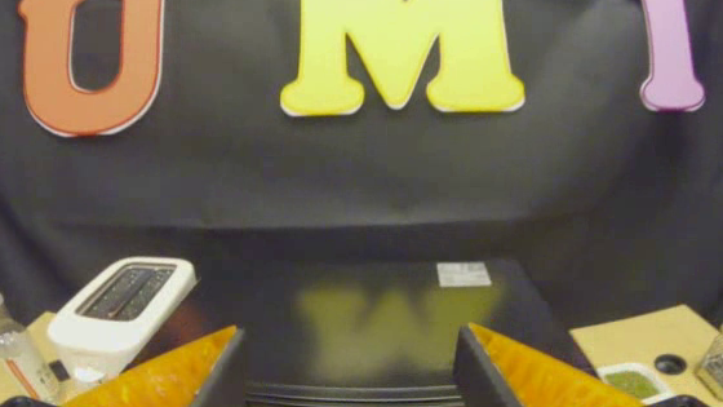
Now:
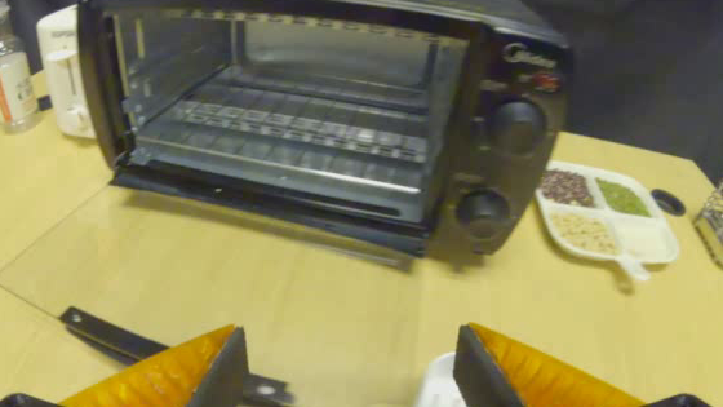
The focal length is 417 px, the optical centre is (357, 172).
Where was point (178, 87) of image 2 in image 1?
hidden
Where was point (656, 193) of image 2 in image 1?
[658, 361]
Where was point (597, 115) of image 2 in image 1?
[593, 302]
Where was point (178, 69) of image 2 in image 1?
hidden
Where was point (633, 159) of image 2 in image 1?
[631, 333]
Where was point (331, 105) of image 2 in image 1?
hidden
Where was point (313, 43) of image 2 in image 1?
hidden
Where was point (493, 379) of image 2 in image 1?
on the gripper
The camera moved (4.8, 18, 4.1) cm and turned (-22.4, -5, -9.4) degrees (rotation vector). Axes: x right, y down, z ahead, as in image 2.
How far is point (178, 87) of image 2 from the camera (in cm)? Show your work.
In image 1: hidden, so can't triangulate
Depth ≈ 37.0 cm
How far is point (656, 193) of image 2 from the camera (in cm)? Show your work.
In image 1: (658, 361)
Lens distortion: too large to triangulate
Depth ≈ 41.5 cm
